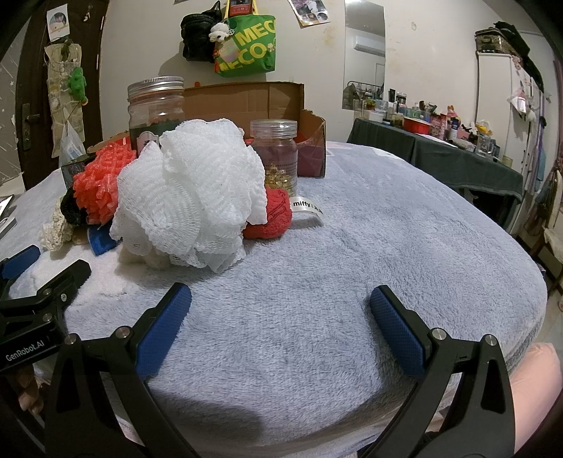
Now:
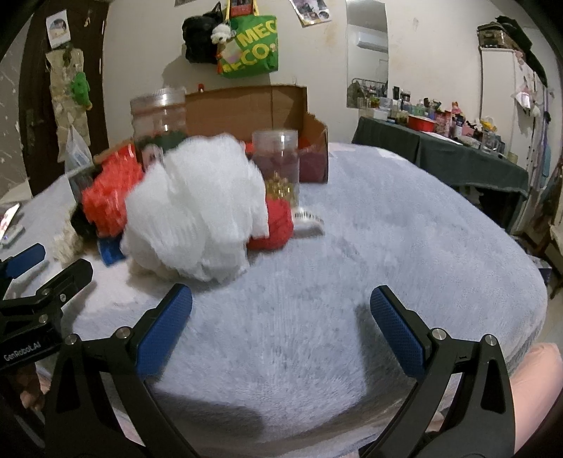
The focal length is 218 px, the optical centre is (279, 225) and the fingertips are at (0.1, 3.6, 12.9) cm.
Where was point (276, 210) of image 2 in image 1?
[274, 198]
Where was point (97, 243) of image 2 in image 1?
[87, 232]
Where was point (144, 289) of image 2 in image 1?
[133, 278]
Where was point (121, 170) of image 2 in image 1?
[115, 156]
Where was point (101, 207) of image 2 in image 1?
[92, 192]
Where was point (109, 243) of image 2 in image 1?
[99, 230]
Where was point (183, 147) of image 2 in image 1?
[181, 128]
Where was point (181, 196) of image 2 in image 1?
[176, 176]
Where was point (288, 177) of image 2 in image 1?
[285, 169]
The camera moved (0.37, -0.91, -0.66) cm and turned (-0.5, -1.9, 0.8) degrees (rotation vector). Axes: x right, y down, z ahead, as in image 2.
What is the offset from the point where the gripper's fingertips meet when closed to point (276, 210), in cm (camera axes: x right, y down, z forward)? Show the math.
Same point in image 1: (274, 198)
Lens distortion: small
Without the rotation = (274, 198) rotated by (0.5, 1.9, -0.8) degrees = (281, 196)
Disparity in y = 196 - 210 = -14 px
Pixels from centre = 196 - 225 = -29 px
Depth = (focal length · move down - pixels from centre · move ahead) / disparity = (218 · (-0.91) - (-29) · (-0.66)) / (-14) = (-198.38 - 19.14) / (-14) = -217.52 / (-14) = 15.5 cm
Right of the camera = (x - centre x) · depth / focal length = (276 - 279) · 15.5 / 218 = -0.2 cm
Down from the camera = (y - centre y) · depth / focal length = (210 - 225) · 15.5 / 218 = -1.1 cm
From the fingertips = (right, down, depth) - fingertips = (-0.2, -1.1, 15.5) - (0.1, 3.6, 12.9) = (-0.3, -4.7, 2.6) cm
Between the fingers? no
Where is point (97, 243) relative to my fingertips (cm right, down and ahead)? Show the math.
Same point in image 1: (87, 232)
Lens distortion: too large to triangulate
Depth ≈ 13.9 cm
Right of the camera ≈ -15.7 cm
Down from the camera ≈ 1.6 cm
From the fingertips = (right, down, depth) - fingertips = (-15.7, 1.6, 13.9) - (0.1, 3.6, 12.9) = (-15.8, -2.0, 1.0) cm
Between the fingers? no
